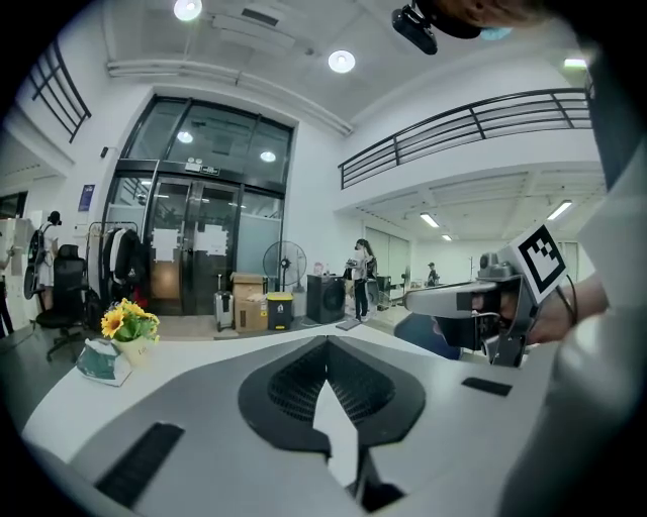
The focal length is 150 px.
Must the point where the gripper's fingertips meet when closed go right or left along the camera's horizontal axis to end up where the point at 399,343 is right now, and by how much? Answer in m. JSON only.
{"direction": "right", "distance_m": 0.333}

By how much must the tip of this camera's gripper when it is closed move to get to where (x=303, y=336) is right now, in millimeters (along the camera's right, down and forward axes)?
(-94, 295, 550)

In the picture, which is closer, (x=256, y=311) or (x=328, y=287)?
(x=256, y=311)

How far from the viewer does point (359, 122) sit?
3.191 m

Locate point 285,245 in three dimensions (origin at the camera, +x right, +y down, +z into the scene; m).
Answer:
(-0.733, -0.314, 2.967)

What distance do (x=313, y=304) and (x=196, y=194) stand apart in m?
2.979

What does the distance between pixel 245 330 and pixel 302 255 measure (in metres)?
1.746

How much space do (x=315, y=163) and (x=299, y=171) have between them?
21.29 inches

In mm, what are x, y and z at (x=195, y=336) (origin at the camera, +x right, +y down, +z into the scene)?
(-1717, 1020, 1586)

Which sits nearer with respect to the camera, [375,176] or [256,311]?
[256,311]

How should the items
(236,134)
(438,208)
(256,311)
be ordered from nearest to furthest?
(256,311) → (236,134) → (438,208)

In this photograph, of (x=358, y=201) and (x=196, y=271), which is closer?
(x=196, y=271)

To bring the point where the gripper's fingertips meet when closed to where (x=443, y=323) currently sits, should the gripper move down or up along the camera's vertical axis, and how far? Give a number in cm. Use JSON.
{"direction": "down", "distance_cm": 2.9}

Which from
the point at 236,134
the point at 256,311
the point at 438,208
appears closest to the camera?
the point at 256,311

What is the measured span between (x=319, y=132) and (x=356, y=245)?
10.616 feet

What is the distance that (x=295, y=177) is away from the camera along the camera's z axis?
3028mm

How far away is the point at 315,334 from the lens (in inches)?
27.01

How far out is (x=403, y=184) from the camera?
2223 millimetres

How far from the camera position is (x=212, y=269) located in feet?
7.957

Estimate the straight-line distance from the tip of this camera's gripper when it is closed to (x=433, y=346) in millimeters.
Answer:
983

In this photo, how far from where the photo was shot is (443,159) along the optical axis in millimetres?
1650

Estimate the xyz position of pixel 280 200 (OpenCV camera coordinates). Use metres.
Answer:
(-0.937, -1.372, 3.207)

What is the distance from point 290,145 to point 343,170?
1.469 meters

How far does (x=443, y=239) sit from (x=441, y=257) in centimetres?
68.7

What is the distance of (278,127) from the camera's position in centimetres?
306.0

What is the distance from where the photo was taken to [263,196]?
9.790 ft

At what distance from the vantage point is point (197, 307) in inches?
88.83
